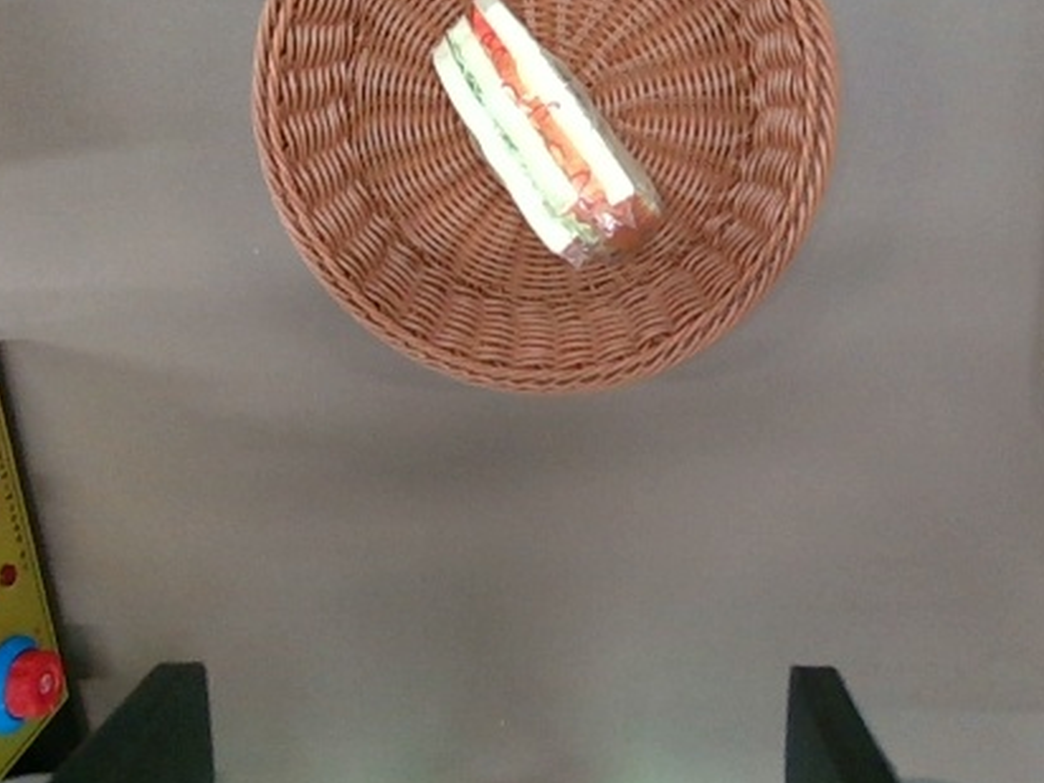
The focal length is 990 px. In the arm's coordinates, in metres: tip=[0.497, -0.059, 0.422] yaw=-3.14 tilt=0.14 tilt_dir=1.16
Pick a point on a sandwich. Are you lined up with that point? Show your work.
Sandwich: at (543, 130)
Going straight down, the gripper lands at: (595, 242)
Error right in the image ≈ -0.020 m
Error up in the image ≈ 0.070 m
Image right, in the arm's axes = (cos(yaw), sin(yaw)) = (cos(-3.14), sin(-3.14)) = (-1.000, -0.002)
Image up, in the arm's axes = (-sin(yaw), cos(yaw)) = (0.002, -1.000)
Move = error right × image right + error up × image up = -0.020 × (-1.000, -0.002) + 0.070 × (0.002, -1.000) = (0.020, -0.070) m
Goal = tip + move = (0.497, -0.059) + (0.020, -0.070) = (0.517, -0.129) m
Length of the move = √(0.020² + (-0.070)²) = 0.073 m
Lined up (within 0.02 m)? 0.073 ≥ 0.02, so no
